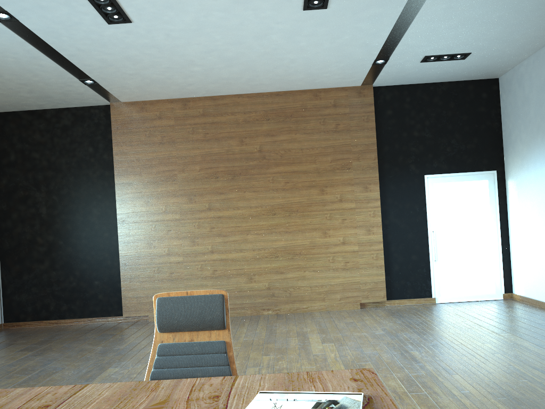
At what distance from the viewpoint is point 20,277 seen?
8.07 metres

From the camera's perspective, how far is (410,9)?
5.15m

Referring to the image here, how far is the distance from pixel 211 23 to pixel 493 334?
15.9ft

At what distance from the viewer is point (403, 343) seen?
17.9ft

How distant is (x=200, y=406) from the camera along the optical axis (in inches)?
66.7

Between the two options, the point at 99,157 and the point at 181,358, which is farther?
the point at 99,157

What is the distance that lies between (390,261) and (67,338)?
523 cm

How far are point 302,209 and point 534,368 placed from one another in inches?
171

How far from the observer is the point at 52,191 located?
8.07 m

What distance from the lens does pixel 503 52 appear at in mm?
6689

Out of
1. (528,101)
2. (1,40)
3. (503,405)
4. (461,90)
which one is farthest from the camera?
(461,90)

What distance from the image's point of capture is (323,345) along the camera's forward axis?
5612 millimetres

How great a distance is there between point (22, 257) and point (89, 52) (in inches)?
160

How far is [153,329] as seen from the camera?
7185mm

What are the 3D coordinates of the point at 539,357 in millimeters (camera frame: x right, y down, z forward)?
(2613, 1285, 4615)

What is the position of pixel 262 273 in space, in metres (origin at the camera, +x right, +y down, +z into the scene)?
(-0.16, 0.80, 7.89)

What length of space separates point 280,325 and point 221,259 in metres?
1.63

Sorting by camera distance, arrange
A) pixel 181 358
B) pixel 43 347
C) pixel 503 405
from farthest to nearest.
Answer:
pixel 43 347, pixel 503 405, pixel 181 358

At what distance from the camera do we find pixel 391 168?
26.1ft

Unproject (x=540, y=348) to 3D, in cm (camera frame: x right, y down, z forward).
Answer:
(281, 127, 494)

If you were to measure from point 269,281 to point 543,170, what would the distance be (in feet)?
14.6

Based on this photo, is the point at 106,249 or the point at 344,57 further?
the point at 106,249

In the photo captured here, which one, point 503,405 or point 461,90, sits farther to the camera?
point 461,90
